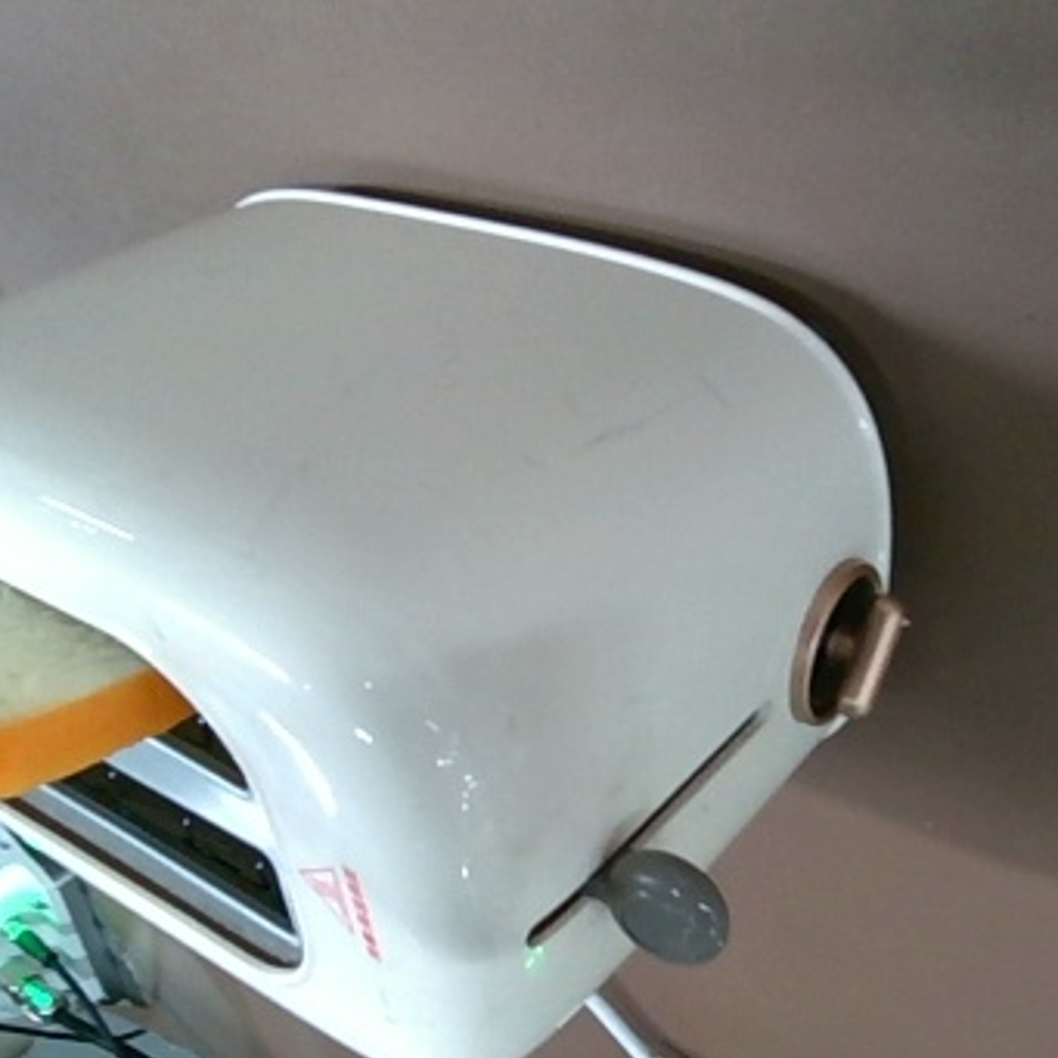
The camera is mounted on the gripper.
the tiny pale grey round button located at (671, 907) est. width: 0.024 metres.
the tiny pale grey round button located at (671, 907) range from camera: 0.208 metres.
